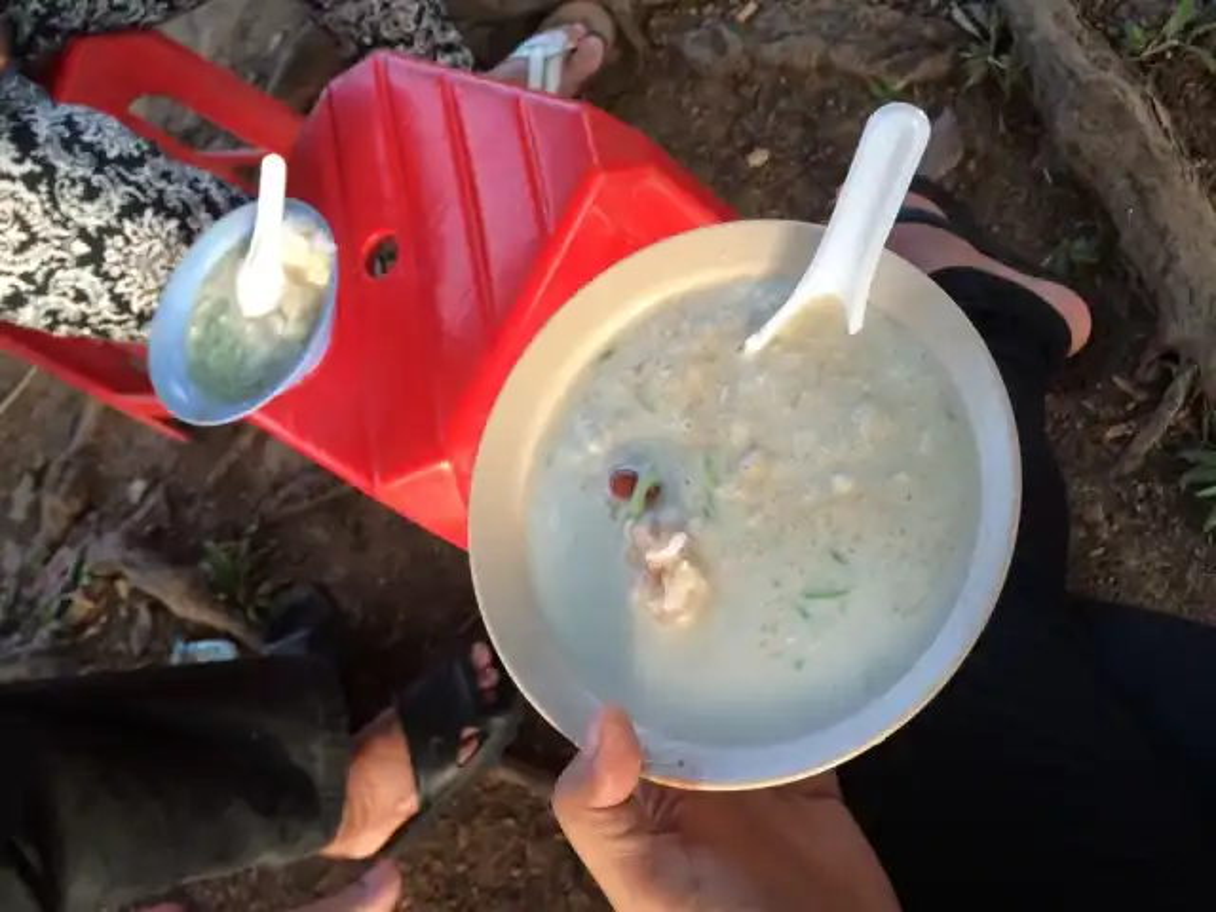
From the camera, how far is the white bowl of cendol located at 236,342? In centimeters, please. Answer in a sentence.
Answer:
From the lens, the white bowl of cendol located at 236,342 is about 123.0 cm away.
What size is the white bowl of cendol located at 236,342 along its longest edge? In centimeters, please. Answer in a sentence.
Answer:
The span of the white bowl of cendol located at 236,342 along its longest direction is 14.5 cm.
